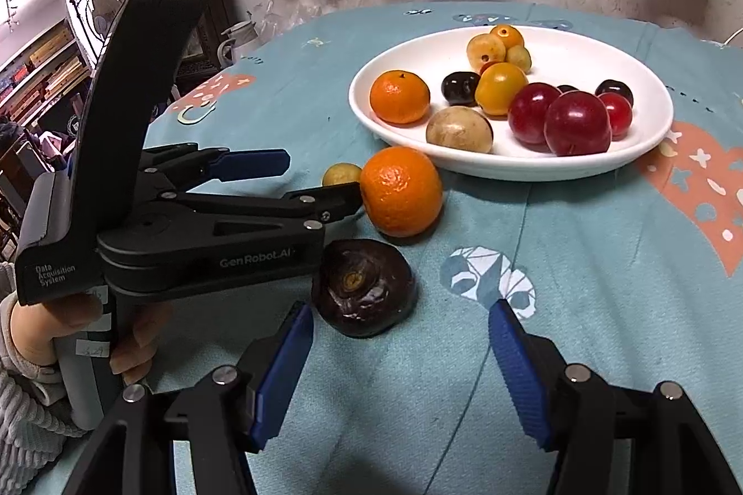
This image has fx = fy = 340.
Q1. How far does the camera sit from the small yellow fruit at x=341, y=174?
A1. Estimated at 19.7 centimetres.

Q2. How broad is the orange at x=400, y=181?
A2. I'd put it at 3.8 centimetres.

